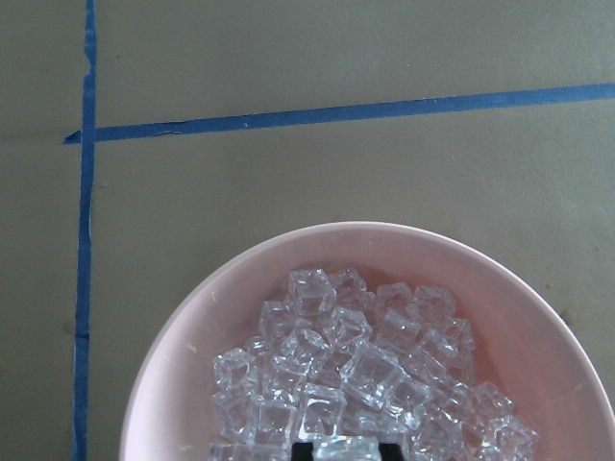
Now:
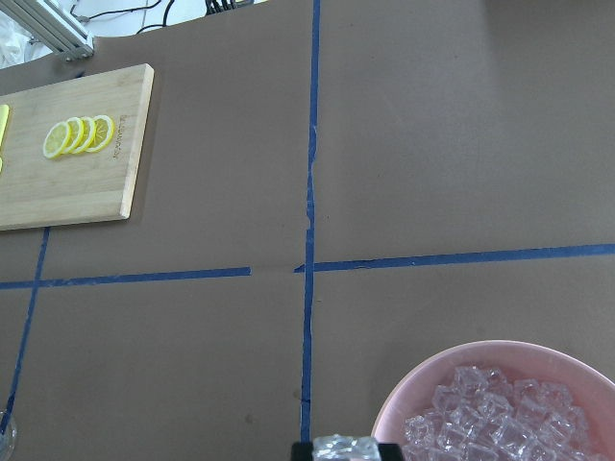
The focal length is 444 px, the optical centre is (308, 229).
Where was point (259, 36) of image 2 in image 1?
out of view
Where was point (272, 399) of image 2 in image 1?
[30, 337]
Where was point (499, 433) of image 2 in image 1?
[349, 367]
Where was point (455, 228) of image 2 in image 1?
[307, 71]
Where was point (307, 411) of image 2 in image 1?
[83, 351]
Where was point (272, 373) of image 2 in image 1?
[30, 298]
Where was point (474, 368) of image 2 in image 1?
[319, 272]
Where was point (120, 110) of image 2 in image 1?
out of view
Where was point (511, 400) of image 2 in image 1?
[371, 317]
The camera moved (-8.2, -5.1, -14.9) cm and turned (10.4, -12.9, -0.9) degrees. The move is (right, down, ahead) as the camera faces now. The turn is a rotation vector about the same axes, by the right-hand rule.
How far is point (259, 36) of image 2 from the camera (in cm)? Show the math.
Match in image 1: out of view, so can't triangulate
Depth: about 63.1 cm
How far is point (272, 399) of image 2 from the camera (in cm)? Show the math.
Match in image 1: (30, 337)
Lens distortion: small
Corrected for the turn = (30, 337) rotated by (-10.4, 12.9, 0.9) degrees = (140, 407)
Shift in x = 140 - 272 = -132 px
Pixels from centre = 140 - 308 = -168 px
Depth = (focal length * move right - pixels from centre * move ahead) / shift = (444 * (-8.2) - (-168) * (-14.9)) / (-132) = (-3640.8 - 2503.2) / (-132) = -6144 / (-132) = 46.5 cm
